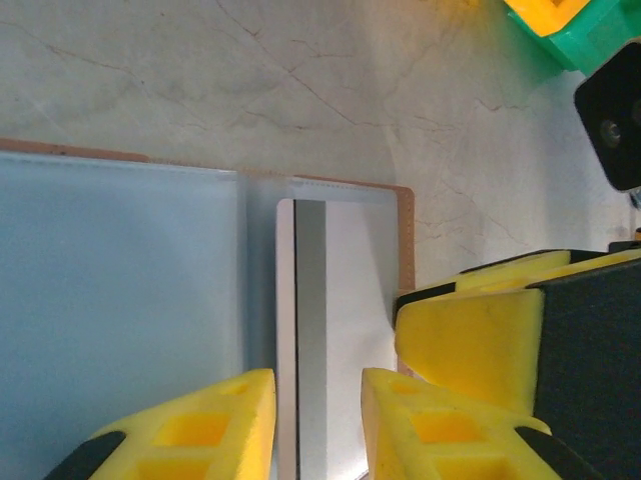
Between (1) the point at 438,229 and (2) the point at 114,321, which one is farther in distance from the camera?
(1) the point at 438,229

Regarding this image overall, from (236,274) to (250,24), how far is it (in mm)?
71

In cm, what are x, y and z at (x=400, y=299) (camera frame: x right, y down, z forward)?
(3.0, 2.1, 14.0)

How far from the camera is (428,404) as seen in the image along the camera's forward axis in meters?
0.071

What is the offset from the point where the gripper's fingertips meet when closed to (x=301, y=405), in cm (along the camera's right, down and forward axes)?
(-0.4, 1.1, 1.8)

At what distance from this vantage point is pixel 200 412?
7.0 cm

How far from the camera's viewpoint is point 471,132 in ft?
0.626

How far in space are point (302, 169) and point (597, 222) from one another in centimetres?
31.8

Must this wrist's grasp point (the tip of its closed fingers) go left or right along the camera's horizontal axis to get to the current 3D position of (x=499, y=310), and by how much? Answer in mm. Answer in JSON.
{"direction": "right", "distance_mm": 38}

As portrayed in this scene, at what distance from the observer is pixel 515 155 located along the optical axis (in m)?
0.224

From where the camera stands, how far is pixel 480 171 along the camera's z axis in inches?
7.78

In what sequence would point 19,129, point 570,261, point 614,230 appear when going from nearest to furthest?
point 19,129
point 570,261
point 614,230

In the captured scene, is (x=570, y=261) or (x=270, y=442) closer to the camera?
(x=270, y=442)

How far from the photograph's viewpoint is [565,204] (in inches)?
10.94

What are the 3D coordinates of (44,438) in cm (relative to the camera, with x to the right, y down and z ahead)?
(-5.3, 3.8, 7.6)

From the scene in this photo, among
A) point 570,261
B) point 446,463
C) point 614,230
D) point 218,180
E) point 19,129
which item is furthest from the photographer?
point 614,230

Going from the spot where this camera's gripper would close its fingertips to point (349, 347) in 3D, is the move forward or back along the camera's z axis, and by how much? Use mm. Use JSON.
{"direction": "forward", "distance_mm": 31}

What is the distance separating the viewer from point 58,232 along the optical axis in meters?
0.078

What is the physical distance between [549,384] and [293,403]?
0.064 meters

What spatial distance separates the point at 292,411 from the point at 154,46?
0.330 feet

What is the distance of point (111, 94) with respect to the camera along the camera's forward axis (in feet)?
0.288

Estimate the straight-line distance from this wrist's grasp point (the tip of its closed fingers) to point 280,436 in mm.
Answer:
24

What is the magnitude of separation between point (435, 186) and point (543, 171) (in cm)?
12.5

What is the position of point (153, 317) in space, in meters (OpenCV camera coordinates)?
(-0.037, 0.017, 0.089)

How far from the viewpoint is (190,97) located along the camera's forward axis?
100mm

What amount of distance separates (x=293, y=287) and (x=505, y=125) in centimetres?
17.1

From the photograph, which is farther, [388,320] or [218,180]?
[388,320]
